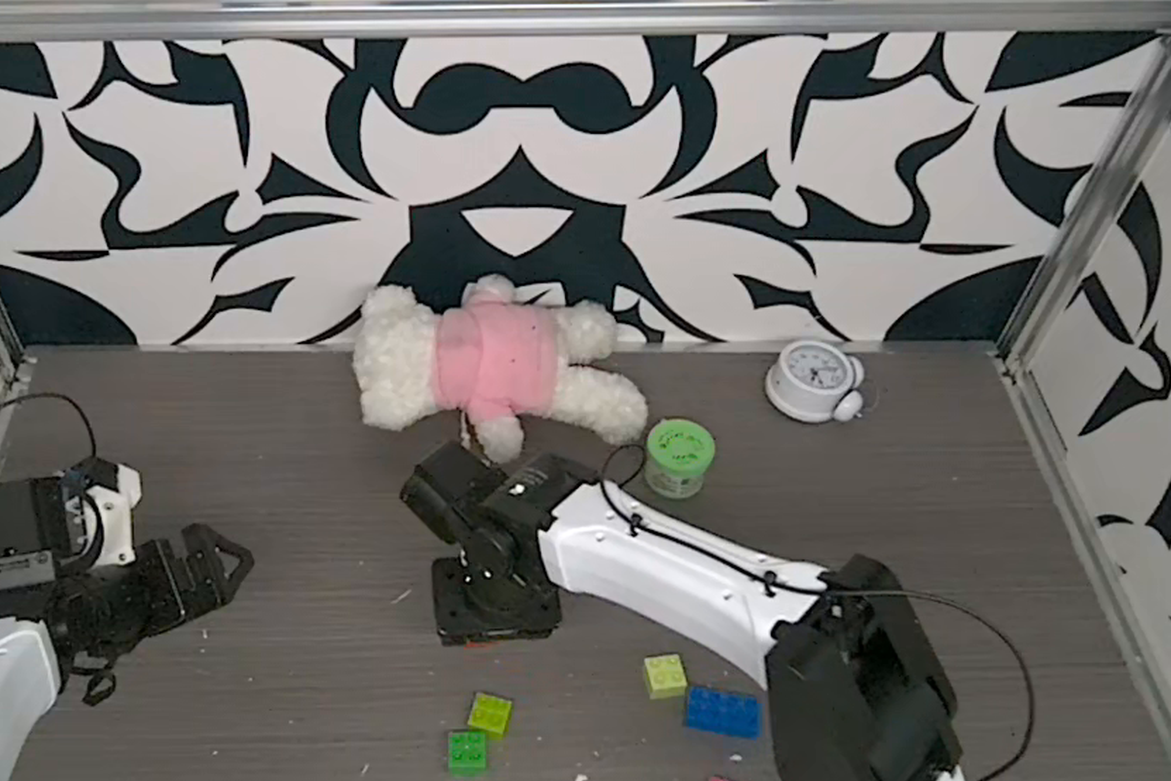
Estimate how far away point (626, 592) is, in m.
0.657
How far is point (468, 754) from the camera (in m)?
0.907
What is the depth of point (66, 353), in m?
1.245
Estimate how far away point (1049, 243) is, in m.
1.163
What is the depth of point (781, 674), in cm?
54.8
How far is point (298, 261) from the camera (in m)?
1.179
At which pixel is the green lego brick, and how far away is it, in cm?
(468, 747), 90.9 cm
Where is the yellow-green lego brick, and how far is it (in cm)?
(665, 674), 95.6 cm
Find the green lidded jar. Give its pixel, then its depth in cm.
(682, 453), 107.7 cm
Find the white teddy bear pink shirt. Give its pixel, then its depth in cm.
(495, 358), 109.9 cm
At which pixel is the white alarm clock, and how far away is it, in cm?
(813, 378), 116.3 cm
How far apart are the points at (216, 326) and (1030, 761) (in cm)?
96.4
